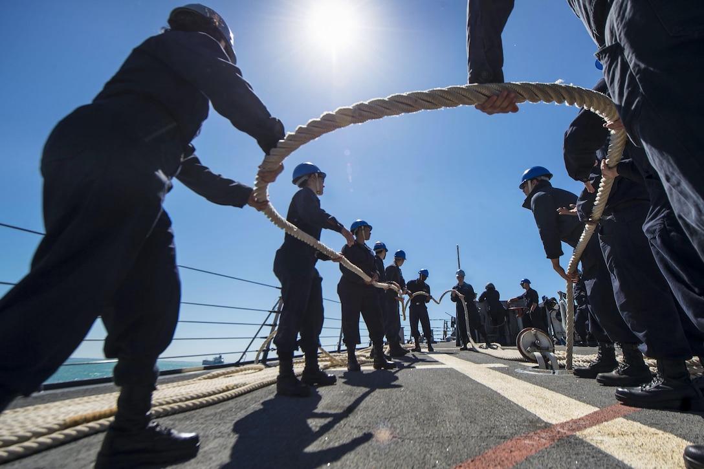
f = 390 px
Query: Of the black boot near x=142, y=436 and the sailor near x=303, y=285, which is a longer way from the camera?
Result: sailor
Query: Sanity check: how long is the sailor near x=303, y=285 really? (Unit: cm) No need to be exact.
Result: 163
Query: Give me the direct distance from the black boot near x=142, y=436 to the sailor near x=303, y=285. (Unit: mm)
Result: 1411
